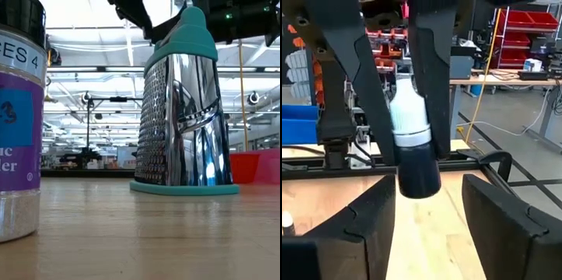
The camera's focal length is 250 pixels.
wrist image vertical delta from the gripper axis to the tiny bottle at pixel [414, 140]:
Up: 21 millimetres.
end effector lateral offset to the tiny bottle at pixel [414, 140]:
Left: 6 millimetres.
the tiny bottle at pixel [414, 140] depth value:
99 millimetres.
